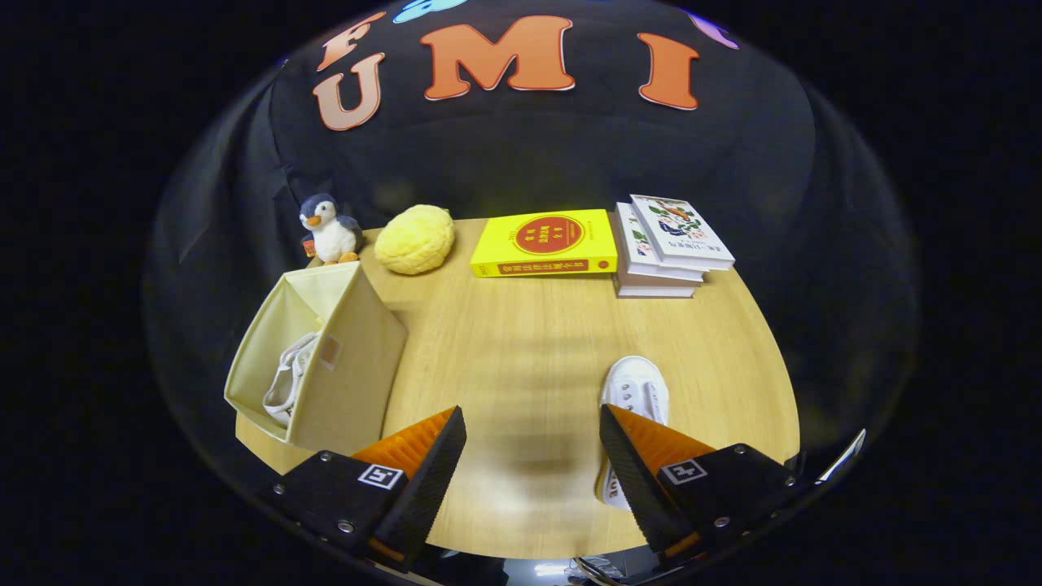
Moving the yellow book horizontally to reach the cream fabric storage box near (323,299): right or left?
Answer:
left
Find the cream fabric storage box near (323,299) in the image. Is the white canvas shoe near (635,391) to the right or left of it?
Answer:
right
Seen in the photo, is the penguin plush near (334,229) positioned left or right of the white canvas shoe?
Answer:
left
Please state how far the cream fabric storage box near (323,299) has to travel left/right, up/down and forward/back, in directions relative to the camera, to get to the yellow plush near (418,237). Measure in centimetres. A rough figure will do. Count right and down and forward as positive.
Answer:
(13, -13, 10)
If the robot picked up the white canvas shoe and carried it over to the cream fabric storage box near (323,299), would it move up or down in the image?
Answer:
up
versus the white canvas shoe, is the penguin plush near (334,229) farther or closer in camera depth?
Answer:
farther
On the screen, to get to the white canvas shoe, which vertical direction does the penguin plush near (334,229) need to take?
Answer:
down
Is the yellow book supposed to come closer to the camera or go farther from the camera to get to the white canvas shoe?
Answer:
closer
